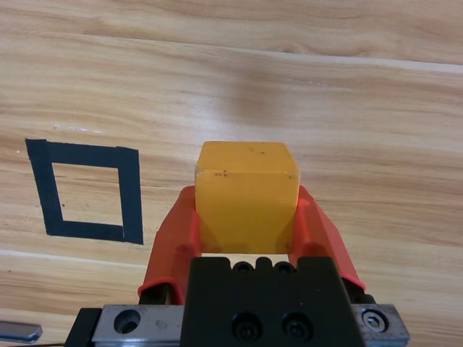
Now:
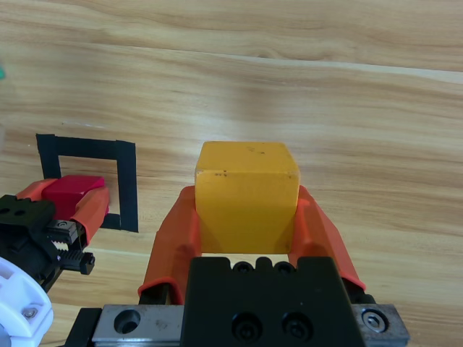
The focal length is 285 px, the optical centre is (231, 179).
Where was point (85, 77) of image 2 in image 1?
[78, 75]
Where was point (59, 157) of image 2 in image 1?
[53, 164]
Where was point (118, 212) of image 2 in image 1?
[121, 224]
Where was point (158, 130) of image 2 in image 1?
[165, 135]
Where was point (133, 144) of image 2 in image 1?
[136, 150]
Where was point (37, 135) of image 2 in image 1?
[26, 140]
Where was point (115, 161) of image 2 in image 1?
[116, 169]
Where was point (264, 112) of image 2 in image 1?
[286, 116]
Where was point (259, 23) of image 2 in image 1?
[284, 11]
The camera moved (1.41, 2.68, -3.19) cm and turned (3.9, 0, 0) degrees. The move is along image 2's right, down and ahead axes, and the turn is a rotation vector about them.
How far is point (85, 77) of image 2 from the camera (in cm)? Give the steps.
Same point in image 1: (78, 75)
Lens distortion: small
With the camera's turn undone = (78, 75) rotated by (-3.9, 0, 0) degrees = (81, 96)
Disparity in y = 96 - 77 = 19 px
Pixels from centre = 96 - 179 = -83 px
Depth = (focal length * move down - pixels from centre * move ahead) / disparity = (285 * 2.68 - (-83) * (-3.19)) / 19 = (763.8 - 264.77) / 19 = 499.03 / 19 = 26.3 cm
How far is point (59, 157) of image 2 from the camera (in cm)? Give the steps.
Same point in image 1: (53, 164)
Lens distortion: small
With the camera's turn undone = (53, 164) rotated by (-3.9, 0, 0) degrees = (53, 183)
Disparity in y = 183 - 157 = 26 px
Pixels from centre = 183 - 179 = 4 px
Depth = (focal length * move down - pixels from centre * move ahead) / disparity = (285 * 2.68 - 4 * (-3.19)) / 26 = (763.8 - (-12.76)) / 26 = 776.56 / 26 = 29.9 cm
